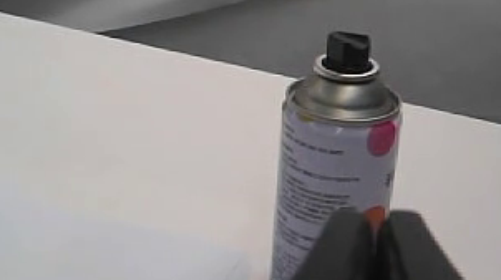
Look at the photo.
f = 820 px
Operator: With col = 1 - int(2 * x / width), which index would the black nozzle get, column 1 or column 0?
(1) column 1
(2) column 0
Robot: 2
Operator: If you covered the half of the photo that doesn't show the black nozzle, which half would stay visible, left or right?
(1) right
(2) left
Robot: 1
